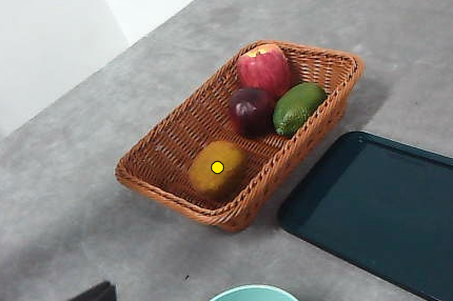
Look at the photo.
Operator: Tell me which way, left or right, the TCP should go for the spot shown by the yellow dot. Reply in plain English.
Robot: To bring the tool in line with the spot shown by the yellow dot, nudge it left.
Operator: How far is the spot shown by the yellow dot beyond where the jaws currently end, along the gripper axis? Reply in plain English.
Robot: To be level with the spot shown by the yellow dot, the gripper must still advance 39.6 centimeters.
